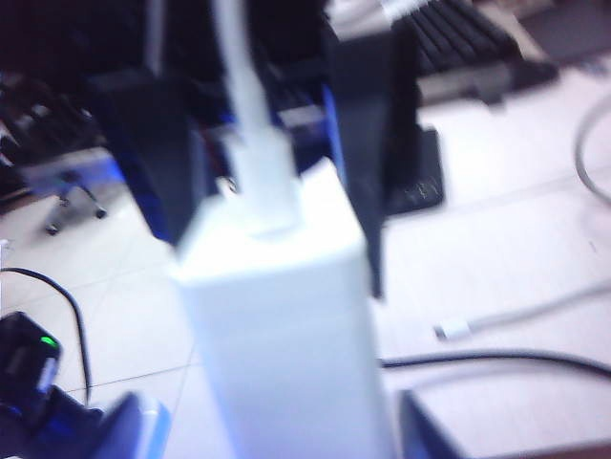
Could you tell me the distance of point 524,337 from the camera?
337mm

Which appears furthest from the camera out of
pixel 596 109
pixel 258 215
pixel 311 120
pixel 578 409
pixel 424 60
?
pixel 424 60

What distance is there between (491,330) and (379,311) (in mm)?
99

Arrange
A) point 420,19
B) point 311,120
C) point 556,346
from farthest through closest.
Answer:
1. point 420,19
2. point 556,346
3. point 311,120

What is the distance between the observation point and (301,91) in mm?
162

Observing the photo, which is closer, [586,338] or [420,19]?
[586,338]

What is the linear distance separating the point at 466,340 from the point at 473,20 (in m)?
0.592

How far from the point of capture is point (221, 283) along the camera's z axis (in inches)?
2.76

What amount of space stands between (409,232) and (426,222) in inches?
0.89

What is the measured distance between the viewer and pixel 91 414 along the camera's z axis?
425 millimetres

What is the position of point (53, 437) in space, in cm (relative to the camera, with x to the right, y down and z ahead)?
(-22.6, 18.4, 38.1)

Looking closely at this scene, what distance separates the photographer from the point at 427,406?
326 mm

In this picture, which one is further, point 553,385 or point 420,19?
point 420,19

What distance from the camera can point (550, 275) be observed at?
368 mm

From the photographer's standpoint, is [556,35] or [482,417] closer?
[482,417]

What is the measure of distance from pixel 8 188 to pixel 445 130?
3412 millimetres

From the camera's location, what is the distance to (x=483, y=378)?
32.5 cm

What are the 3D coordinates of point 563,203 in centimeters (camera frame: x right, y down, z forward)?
(24.5, -2.4, 42.3)

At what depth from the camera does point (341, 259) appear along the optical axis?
6.9 centimetres

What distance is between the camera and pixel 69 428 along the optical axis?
0.393 metres

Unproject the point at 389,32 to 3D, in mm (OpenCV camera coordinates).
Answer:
(23, -57, 127)

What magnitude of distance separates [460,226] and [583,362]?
17.9 centimetres

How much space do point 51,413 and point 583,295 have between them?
1.507ft
